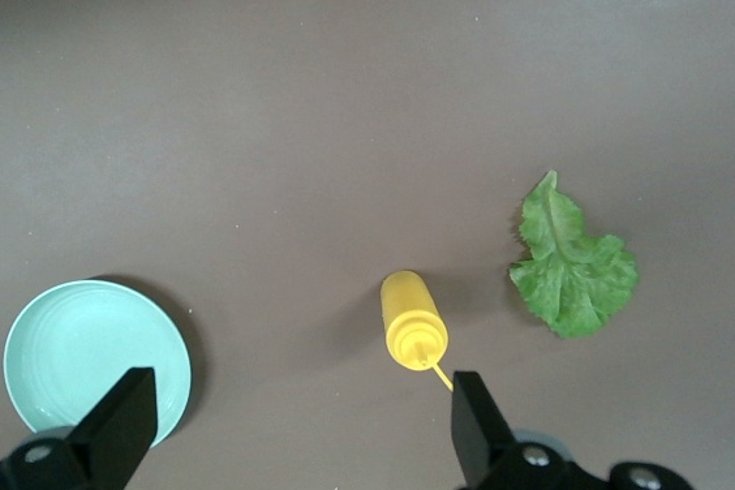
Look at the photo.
**Question:** What's the distance between the gripper's fingertips and the green lettuce leaf @ (577, 280)?
**Answer:** approximately 42.7 centimeters

**Question:** Test item: indicate whether the yellow squeeze bottle @ (415, 330) is located left or right of the gripper.
**Answer:** right

**Question:** What's the distance from my viewpoint to the yellow squeeze bottle @ (415, 330)?
**Answer:** approximately 38.1 centimeters

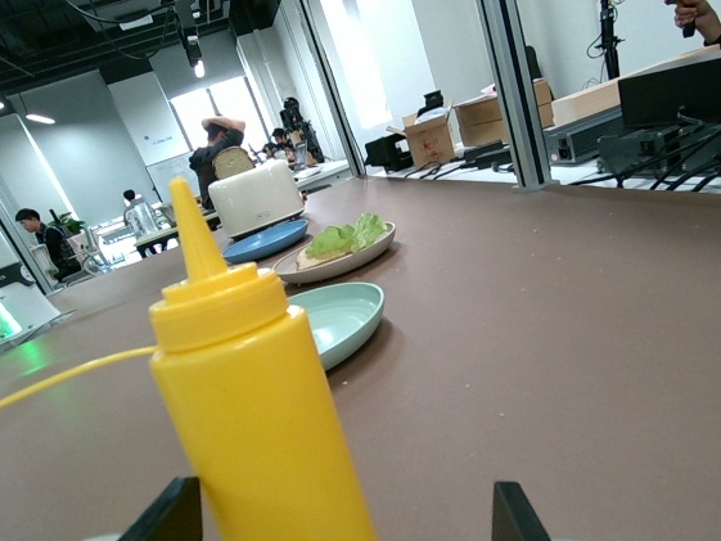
**Question:** What's the distance between the gripper's fingertips and the mint-green plate @ (346, 309)?
**Answer:** approximately 36.4 centimeters

**Question:** Test item: indicate whether the yellow squeeze bottle @ (234, 365) is located left or right of the gripper.
**Answer:** left

**Question:** What's the distance from my viewpoint to the yellow squeeze bottle @ (234, 365)?
**Answer:** approximately 12.1 centimeters

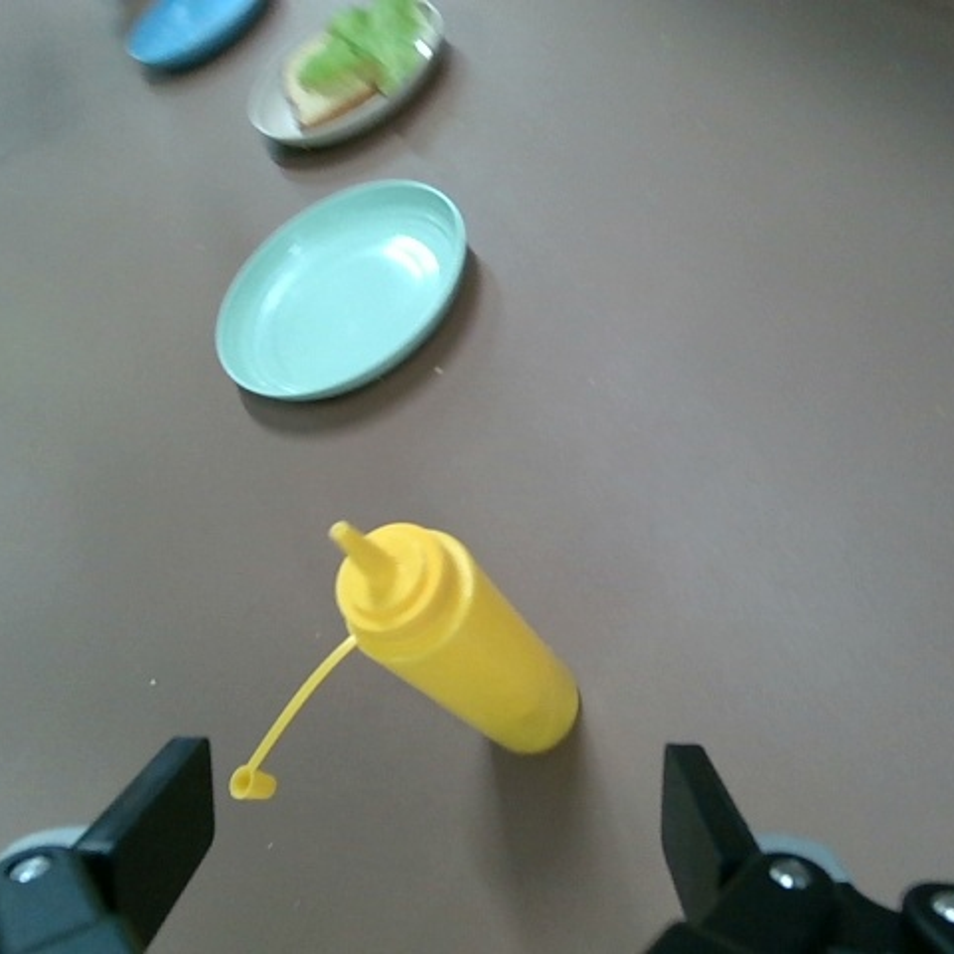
**Question:** What's the distance between the gripper's fingertips and the yellow squeeze bottle @ (422, 611)?
**Answer:** approximately 7.5 centimeters

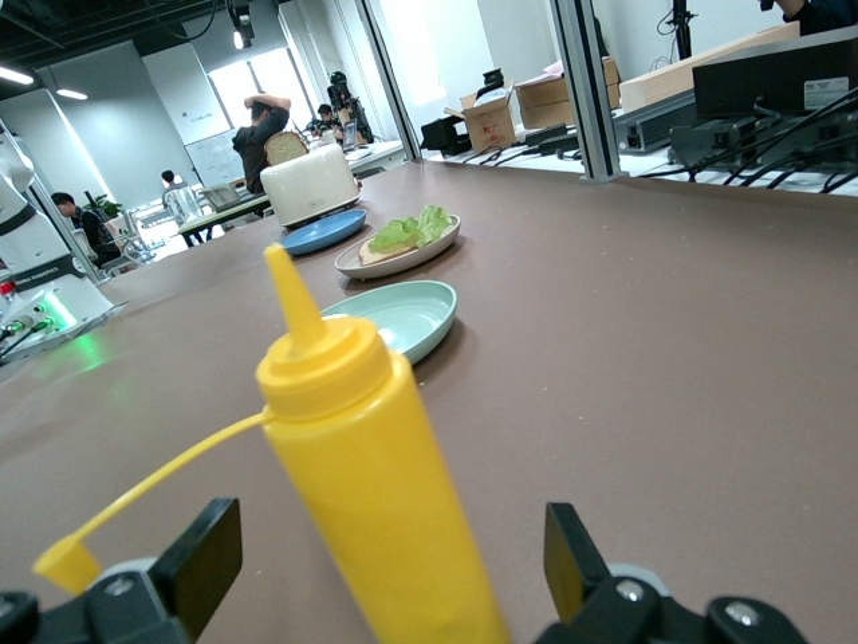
**Question:** What's the distance between the gripper's fingertips and the mint-green plate @ (412, 314)?
**Answer:** approximately 37.7 centimeters

